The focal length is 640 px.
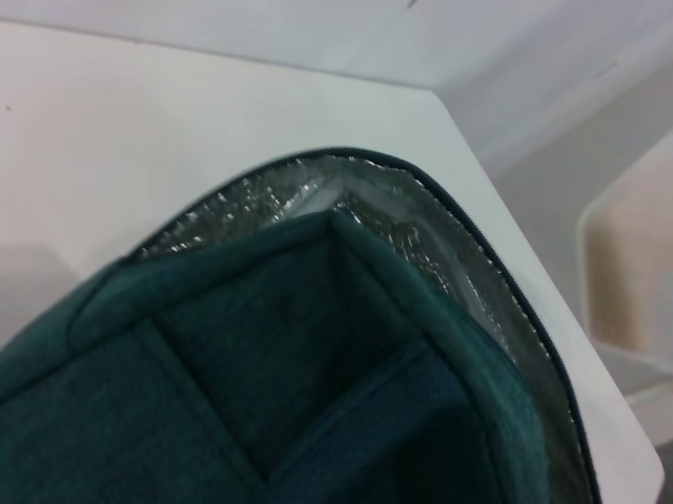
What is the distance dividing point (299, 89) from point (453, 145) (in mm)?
295

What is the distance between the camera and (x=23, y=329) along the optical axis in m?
0.312

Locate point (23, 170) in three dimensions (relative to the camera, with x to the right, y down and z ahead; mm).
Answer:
(-174, -48, 367)

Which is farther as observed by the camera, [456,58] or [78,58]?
[456,58]

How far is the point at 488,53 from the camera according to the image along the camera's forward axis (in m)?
0.837

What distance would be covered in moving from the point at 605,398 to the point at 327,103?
0.498 m

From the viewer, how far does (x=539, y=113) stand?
4.079 feet

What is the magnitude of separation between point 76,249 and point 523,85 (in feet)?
2.767

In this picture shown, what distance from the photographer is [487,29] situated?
76.6cm

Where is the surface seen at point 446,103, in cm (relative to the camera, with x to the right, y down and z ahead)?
(17.2, -22.4, 94.8)

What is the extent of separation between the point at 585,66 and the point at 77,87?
91.0 cm

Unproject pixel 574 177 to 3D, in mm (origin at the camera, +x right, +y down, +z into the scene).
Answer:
(570, -180, 1502)

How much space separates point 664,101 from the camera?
4.522ft

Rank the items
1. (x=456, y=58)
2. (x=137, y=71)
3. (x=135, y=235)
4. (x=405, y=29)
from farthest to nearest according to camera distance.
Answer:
(x=456, y=58), (x=405, y=29), (x=137, y=71), (x=135, y=235)

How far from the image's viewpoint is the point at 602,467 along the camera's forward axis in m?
0.697

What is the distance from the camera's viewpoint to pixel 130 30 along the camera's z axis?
0.476 metres

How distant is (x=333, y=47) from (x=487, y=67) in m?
0.328

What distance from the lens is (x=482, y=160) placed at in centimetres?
136.8

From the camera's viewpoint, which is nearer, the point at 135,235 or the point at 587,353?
the point at 135,235

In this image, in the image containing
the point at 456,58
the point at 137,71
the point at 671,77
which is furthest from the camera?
the point at 671,77

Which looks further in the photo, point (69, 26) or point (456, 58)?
point (456, 58)

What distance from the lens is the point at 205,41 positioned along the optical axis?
20.90 inches

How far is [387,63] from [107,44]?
35.3 centimetres
